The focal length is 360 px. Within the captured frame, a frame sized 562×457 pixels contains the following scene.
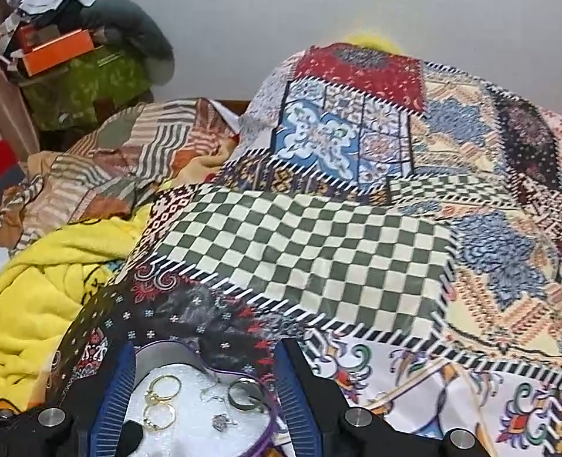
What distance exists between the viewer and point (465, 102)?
593 millimetres

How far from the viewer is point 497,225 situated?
0.312 metres

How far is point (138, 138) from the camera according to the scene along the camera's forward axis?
0.943 m

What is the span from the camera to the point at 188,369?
21.3 centimetres

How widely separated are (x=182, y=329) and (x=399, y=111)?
0.519m

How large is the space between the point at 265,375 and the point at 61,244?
30.7 cm

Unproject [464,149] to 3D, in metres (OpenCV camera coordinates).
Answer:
(0.302, -0.129, 0.527)

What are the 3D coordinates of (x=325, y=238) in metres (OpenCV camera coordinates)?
(0.038, 0.008, 0.310)

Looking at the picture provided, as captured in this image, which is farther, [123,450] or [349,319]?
[349,319]

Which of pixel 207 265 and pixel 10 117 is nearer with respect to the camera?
pixel 207 265

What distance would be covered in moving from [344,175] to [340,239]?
219 millimetres

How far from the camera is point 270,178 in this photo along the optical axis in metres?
0.479

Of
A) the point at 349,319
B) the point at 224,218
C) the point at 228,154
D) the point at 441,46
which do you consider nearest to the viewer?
the point at 349,319

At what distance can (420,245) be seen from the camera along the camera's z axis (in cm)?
27.6

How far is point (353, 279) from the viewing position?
272 mm

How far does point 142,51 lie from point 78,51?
1.124 ft

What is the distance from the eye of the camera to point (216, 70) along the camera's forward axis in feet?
4.990

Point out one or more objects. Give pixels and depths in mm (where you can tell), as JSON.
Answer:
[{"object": "silver ring", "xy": [247, 393]}, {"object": "yellow blanket", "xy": [36, 293], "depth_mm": 345}, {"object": "purple heart-shaped tin", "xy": [259, 449], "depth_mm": 166}]
